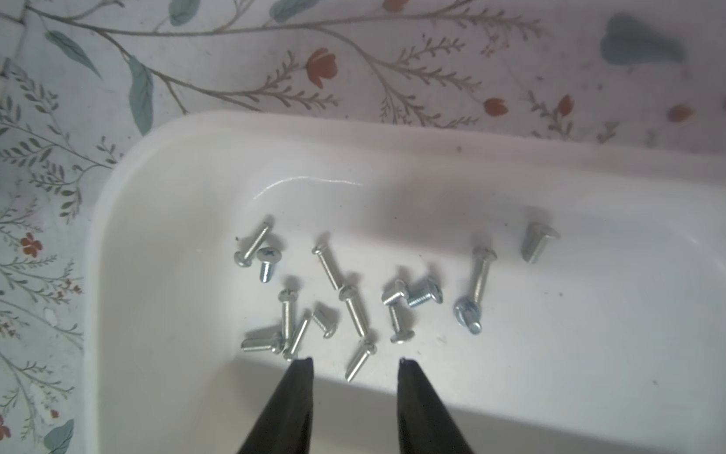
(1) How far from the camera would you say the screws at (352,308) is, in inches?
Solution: 5.9 in.
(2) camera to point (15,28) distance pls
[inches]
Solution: 6.1 in.
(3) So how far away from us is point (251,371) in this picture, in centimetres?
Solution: 16.4 cm.
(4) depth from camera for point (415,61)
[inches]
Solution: 5.2 in.
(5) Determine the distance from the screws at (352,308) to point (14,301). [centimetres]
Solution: 22.2 cm.
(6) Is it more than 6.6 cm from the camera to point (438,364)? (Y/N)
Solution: Y.
